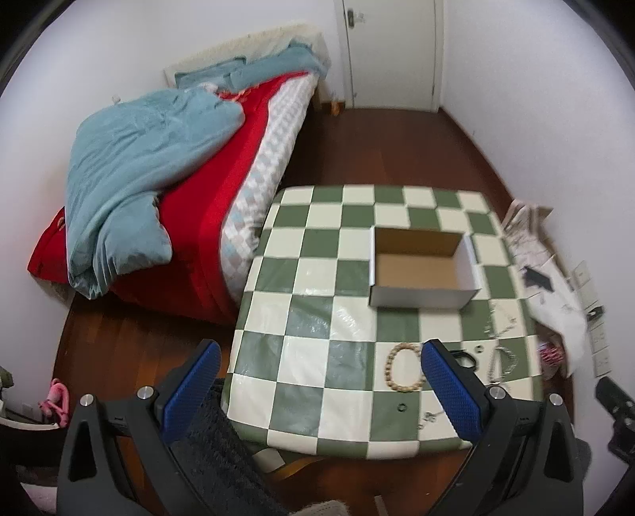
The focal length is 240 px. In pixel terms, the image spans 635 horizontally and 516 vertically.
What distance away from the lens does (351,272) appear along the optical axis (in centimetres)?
44.9

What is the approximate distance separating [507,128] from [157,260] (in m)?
1.707

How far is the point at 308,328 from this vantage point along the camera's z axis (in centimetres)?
39.9

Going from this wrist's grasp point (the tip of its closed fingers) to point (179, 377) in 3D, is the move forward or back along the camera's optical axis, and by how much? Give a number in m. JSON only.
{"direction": "back", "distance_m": 0.055}

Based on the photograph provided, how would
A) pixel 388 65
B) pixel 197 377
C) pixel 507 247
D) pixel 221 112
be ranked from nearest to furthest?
pixel 197 377 → pixel 507 247 → pixel 221 112 → pixel 388 65

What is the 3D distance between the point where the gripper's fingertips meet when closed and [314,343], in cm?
26.7

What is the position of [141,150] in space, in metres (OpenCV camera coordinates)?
(-0.592, -0.397, 0.574)

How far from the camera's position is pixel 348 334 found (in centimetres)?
38.5

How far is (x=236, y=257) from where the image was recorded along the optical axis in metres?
0.518

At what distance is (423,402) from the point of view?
0.306 metres

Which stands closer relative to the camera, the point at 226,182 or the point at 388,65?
the point at 226,182

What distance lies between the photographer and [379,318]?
0.394m

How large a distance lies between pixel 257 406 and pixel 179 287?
1.383 ft

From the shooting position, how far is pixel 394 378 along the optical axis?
1.099ft

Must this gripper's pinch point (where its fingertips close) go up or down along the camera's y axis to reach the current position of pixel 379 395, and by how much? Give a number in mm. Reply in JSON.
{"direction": "down", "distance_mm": 154}

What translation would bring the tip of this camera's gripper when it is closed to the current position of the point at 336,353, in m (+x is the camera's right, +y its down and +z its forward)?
(0.028, 0.097, 0.240)

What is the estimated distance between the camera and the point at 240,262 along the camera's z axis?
52.2 centimetres

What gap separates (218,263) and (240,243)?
0.067 metres

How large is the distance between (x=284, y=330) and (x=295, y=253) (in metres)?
0.164

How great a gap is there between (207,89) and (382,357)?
209.7 centimetres

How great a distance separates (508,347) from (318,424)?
35.2 centimetres

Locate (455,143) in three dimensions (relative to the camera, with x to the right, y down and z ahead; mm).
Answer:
(1062, -986, 1493)

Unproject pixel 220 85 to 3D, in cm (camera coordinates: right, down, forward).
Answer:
(-81.4, -150.6, 145.1)

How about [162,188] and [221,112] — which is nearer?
[162,188]

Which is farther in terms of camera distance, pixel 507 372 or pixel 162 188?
pixel 162 188

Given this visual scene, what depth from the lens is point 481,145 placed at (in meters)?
1.259

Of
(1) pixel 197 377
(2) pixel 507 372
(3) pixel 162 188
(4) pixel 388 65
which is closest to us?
(1) pixel 197 377
